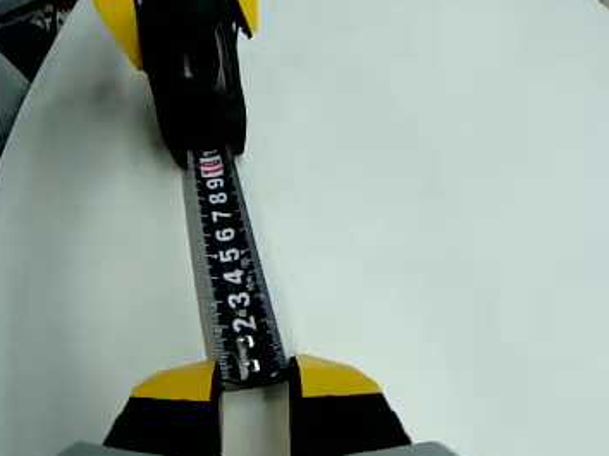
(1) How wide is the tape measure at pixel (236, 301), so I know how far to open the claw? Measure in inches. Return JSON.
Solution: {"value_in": 1.0}
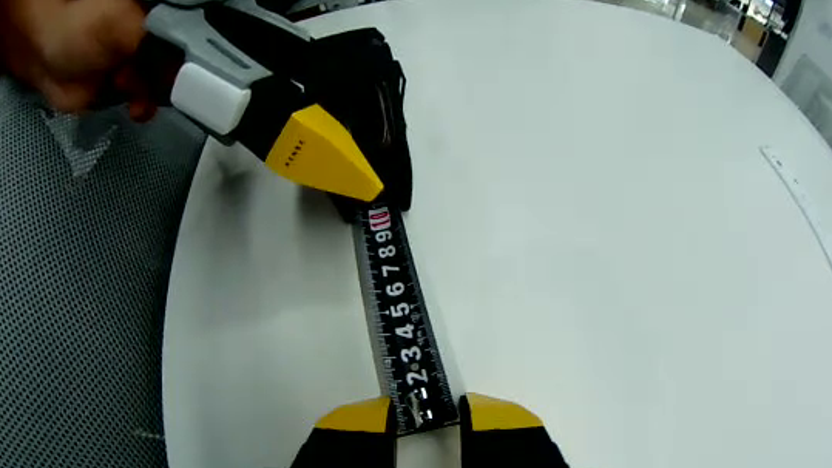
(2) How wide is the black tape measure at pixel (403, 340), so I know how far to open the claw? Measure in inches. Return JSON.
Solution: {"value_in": 1.0}
